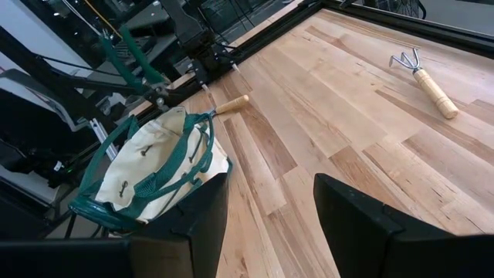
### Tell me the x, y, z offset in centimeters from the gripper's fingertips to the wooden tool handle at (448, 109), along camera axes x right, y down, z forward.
(25.1, -5.8, 21.8)

